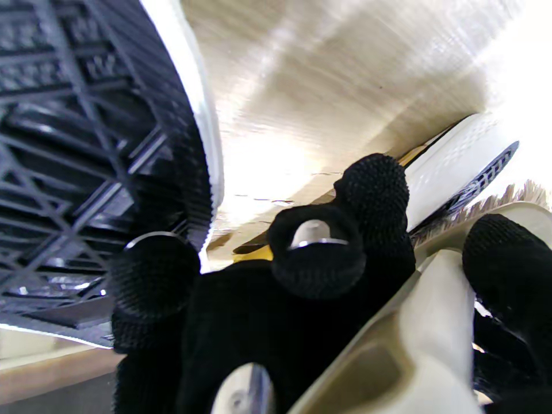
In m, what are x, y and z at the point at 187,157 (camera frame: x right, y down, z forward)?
(-0.020, -0.011, 0.073)

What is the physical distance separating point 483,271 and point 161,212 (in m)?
0.082

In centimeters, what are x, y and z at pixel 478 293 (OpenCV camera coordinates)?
(5.1, 2.2, 7.4)

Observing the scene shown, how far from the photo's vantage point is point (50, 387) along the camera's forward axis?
0.424 m

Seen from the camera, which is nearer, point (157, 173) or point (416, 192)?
point (157, 173)

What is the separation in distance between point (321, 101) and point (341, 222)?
89mm

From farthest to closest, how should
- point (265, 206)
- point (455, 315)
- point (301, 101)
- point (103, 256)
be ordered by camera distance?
point (265, 206) > point (301, 101) > point (103, 256) > point (455, 315)

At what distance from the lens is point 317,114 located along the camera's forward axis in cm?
14.9

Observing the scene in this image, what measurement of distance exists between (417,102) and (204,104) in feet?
0.453

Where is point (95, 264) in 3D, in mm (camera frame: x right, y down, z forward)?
(-52, 17, 98)

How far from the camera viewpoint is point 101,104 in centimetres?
6.0

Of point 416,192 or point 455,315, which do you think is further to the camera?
point 416,192

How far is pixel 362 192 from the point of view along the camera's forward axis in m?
0.077

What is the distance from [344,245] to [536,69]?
19.5cm

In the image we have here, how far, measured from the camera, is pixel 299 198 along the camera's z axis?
226mm

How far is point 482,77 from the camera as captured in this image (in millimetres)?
159

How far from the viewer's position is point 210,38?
10.1cm

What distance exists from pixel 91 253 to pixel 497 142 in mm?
196

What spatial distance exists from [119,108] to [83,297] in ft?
0.277

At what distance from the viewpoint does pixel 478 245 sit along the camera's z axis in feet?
0.244

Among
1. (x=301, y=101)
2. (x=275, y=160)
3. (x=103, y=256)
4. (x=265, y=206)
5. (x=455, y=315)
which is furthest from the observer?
(x=265, y=206)

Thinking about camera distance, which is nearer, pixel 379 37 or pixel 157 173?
pixel 157 173

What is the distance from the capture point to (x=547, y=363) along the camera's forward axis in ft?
0.184
